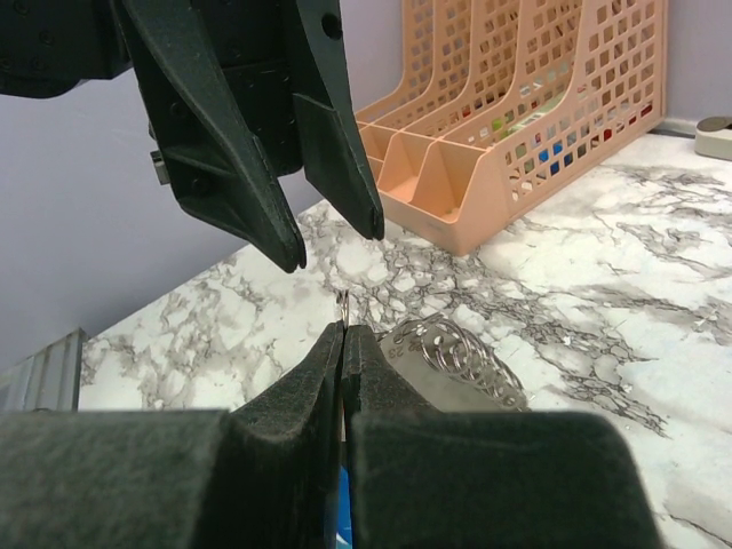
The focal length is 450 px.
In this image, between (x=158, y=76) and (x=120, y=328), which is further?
(x=120, y=328)

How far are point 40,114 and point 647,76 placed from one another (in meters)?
0.70

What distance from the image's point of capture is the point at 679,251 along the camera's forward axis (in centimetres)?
36.4

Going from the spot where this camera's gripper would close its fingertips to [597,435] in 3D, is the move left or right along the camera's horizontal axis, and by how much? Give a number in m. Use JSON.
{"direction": "right", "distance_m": 0.024}

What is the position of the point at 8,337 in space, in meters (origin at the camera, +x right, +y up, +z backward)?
(-0.494, -0.084, -0.611)

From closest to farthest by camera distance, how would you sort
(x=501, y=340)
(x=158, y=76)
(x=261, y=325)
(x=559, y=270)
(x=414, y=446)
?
(x=414, y=446) < (x=158, y=76) < (x=501, y=340) < (x=559, y=270) < (x=261, y=325)

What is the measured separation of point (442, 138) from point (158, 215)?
0.41 m

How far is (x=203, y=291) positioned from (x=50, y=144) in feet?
0.84

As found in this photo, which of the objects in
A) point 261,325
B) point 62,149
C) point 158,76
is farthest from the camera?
point 62,149

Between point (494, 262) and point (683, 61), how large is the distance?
31.8cm

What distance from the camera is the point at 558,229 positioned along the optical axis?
0.44 m

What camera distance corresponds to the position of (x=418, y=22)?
668 mm

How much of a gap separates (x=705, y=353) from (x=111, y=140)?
26.01 inches

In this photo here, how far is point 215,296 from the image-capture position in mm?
580

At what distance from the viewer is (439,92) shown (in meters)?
0.65

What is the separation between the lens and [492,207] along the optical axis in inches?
17.87

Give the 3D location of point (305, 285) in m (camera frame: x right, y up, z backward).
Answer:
(-0.072, -0.010, -0.525)

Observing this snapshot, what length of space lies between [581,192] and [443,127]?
0.649ft

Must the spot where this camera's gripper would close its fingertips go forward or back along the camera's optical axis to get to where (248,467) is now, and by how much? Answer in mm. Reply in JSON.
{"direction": "back", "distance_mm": 111}

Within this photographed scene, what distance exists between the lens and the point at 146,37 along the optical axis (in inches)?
5.46

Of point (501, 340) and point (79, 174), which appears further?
point (79, 174)

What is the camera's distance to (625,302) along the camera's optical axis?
1.127 feet

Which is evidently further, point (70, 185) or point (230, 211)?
point (70, 185)

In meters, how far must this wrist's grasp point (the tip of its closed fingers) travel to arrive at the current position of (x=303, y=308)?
0.35

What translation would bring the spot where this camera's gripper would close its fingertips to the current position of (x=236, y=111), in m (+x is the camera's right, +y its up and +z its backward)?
(-0.036, 0.072, 0.003)

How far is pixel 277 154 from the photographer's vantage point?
203 mm

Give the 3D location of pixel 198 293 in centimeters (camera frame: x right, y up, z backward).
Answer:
(-22.9, -2.3, -60.6)
